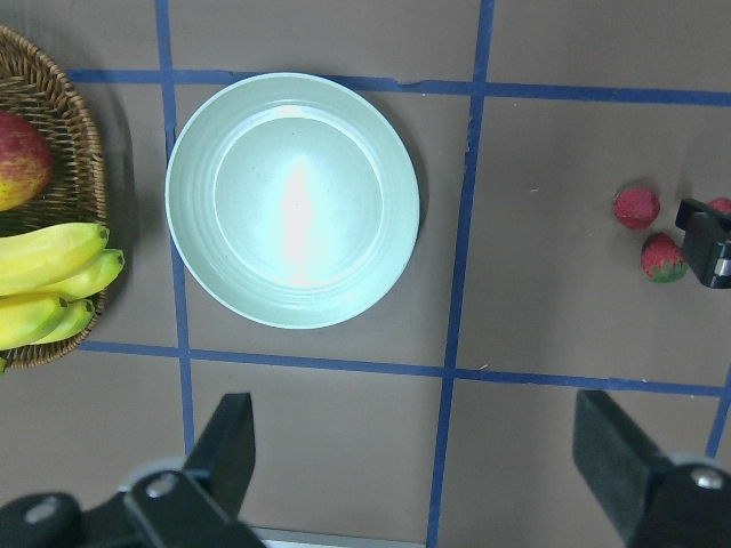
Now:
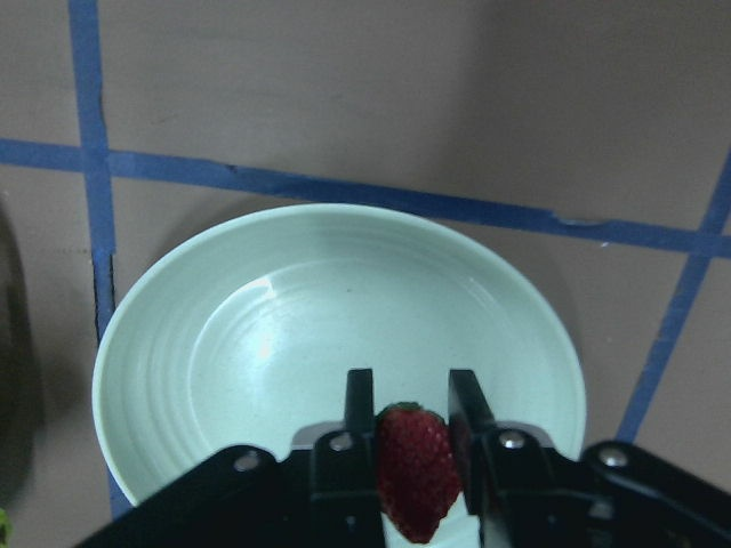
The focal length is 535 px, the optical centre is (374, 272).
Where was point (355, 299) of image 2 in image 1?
[297, 137]
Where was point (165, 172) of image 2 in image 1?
[199, 79]
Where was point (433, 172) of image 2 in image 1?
[328, 64]
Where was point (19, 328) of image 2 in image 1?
[128, 175]
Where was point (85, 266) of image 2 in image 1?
[161, 135]
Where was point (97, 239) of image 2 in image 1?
[167, 119]
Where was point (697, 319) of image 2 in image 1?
[487, 135]
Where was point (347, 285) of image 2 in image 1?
[292, 129]
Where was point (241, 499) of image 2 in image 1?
on the gripper
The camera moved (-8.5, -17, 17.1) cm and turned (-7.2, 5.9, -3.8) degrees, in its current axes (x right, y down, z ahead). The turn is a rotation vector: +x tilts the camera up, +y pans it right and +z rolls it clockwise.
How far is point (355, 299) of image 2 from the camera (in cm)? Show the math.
Same point in image 1: (297, 137)
Lens distortion: small
Without the rotation = (297, 137) rotated by (7.2, -5.9, 3.8) degrees = (247, 52)
Parallax in y = 52 - 299 = -247 px
Pixels from centre = 52 - 272 = -220 px
Depth = (focal length * move down - pixels from centre * move ahead) / parallax = (535 * (-17) - (-220) * 17.1) / (-247) = (-9095 - (-3762)) / (-247) = -5333 / (-247) = 21.6 cm
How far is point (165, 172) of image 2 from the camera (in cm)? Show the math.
Same point in image 1: (199, 79)
Lens distortion: small
Without the rotation = (199, 79) rotated by (7.2, -5.9, 3.8) degrees = (140, -26)
Parallax in y = -26 - 172 = -198 px
Pixels from centre = -26 - 272 = -298 px
Depth = (focal length * move down - pixels from centre * move ahead) / parallax = (535 * (-17) - (-298) * 17.1) / (-198) = (-9095 - (-5095.8)) / (-198) = -3999.2 / (-198) = 20.2 cm
